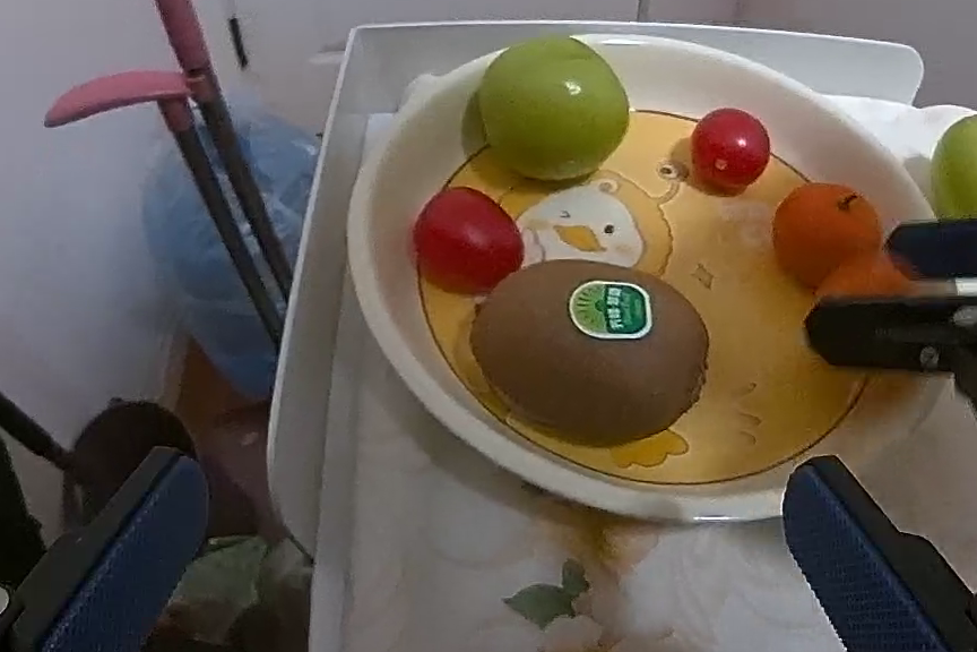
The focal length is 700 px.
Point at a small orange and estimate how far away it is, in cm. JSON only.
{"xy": [827, 228], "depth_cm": 21.0}
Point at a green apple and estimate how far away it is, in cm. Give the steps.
Location: (550, 100)
Opposite edges: (511, 46), (593, 169)
Size in pixels = √((593 - 511)² + (169 - 46)²) = 148 px
Actual size ≈ 5.0 cm
Distance from the camera = focal length × actual size / size in pixels = 700 × 5.0 / 148 = 23.6 cm
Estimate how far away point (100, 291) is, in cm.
81.6
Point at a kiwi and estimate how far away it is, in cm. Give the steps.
Location: (594, 350)
Opposite edges: (471, 332), (704, 373)
Size in pixels = √((704 - 471)² + (373 - 332)²) = 237 px
Actual size ≈ 6.2 cm
Distance from the camera = focal length × actual size / size in pixels = 700 × 6.2 / 237 = 18.3 cm
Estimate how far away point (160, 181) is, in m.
0.80
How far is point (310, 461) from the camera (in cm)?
17.6
